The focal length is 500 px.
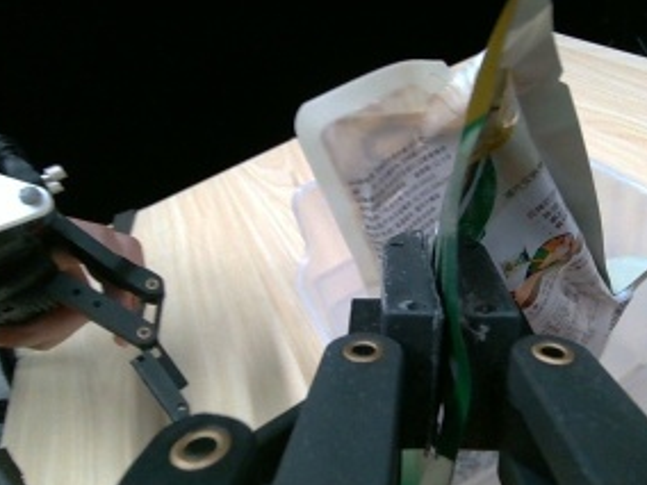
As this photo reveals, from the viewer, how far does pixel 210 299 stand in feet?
1.239

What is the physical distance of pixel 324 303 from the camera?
26.3 cm

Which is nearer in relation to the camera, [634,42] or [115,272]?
[115,272]

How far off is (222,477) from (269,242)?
14.15 inches

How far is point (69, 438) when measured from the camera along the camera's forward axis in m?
0.323

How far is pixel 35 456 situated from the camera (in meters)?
0.321

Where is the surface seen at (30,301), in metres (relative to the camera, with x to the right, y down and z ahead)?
(-0.124, 0.025, 0.227)

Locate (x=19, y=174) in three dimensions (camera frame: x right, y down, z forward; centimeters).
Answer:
(-11.4, -2.6, 19.9)

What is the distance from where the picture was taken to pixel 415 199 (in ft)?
0.659

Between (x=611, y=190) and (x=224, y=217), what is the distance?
0.331 m

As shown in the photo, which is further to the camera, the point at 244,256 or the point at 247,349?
the point at 244,256

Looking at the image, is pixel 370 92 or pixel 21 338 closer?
pixel 370 92

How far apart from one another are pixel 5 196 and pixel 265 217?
0.265 meters

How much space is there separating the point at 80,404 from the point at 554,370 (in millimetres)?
347

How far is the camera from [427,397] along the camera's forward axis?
0.252 feet

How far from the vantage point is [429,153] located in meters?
0.198

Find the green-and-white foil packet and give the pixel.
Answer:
[518, 228]

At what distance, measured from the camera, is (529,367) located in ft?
0.206
